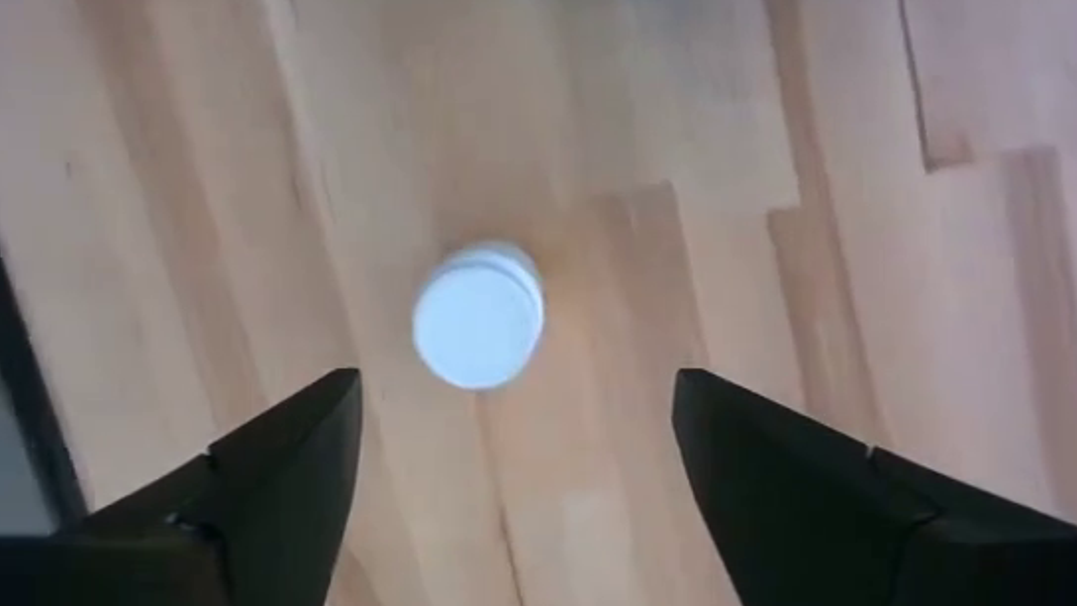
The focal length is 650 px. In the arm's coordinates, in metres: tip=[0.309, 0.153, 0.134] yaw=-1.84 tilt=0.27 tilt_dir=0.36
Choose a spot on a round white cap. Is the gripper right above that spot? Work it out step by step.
Round white cap: at (478, 309)
Where the gripper would land: (559, 289)
Error right in the picture: about -0.020 m
Error up in the picture: about 0.003 m
Picture right, in the arm's axes = (cos(yaw), sin(yaw)) = (cos(-1.84), sin(-1.84)) = (-0.266, -0.964)
Picture up, in the arm's axes = (-sin(yaw), cos(yaw)) = (0.964, -0.266)
Move = error right * picture right + error up * picture up = -0.020 * (-0.266, -0.964) + 0.003 * (0.964, -0.266) = (0.008, 0.018) m
New position = tip + move = (0.309, 0.153) + (0.008, 0.018) = (0.317, 0.171) m
Distance to move = sqrt(0.008^2 + 0.018^2) = 0.01970 m
Lined up (within 0.02 m)? 0.01970 < 0.02, so yes
